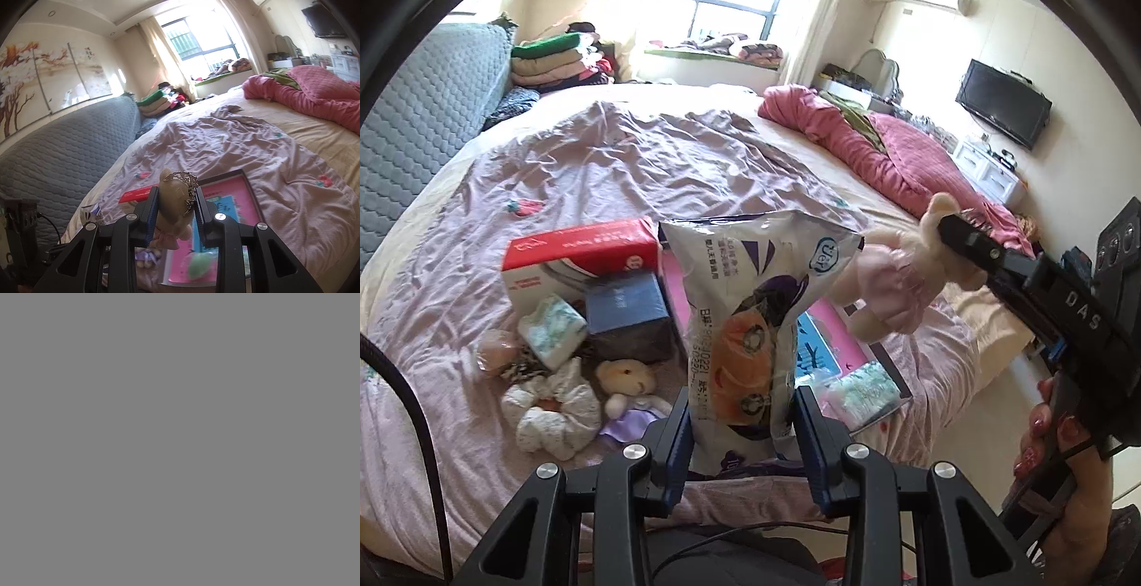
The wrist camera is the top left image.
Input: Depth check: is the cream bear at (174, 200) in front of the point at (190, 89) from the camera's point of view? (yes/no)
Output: Yes.
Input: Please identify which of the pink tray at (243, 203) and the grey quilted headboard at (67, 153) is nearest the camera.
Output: pink tray
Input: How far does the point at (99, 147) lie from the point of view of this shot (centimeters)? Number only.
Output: 101.4
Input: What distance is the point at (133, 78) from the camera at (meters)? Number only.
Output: 2.659
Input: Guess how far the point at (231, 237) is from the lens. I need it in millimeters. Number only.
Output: 59
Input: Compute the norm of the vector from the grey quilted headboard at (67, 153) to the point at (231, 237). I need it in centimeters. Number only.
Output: 101.4
